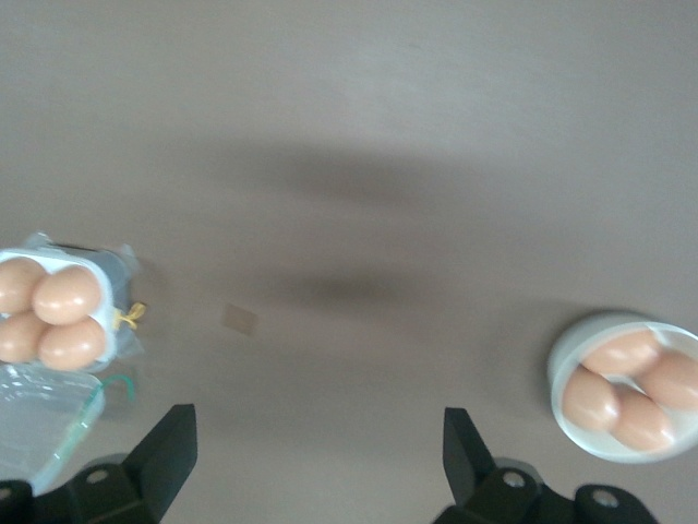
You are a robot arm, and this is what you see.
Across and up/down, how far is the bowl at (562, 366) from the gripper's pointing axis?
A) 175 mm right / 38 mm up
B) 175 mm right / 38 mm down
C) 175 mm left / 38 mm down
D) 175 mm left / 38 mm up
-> B
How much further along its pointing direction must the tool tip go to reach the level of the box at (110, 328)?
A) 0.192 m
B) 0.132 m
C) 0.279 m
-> A
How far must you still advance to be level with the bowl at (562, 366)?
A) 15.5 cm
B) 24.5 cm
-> A
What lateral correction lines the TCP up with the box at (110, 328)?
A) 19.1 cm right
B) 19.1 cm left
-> B
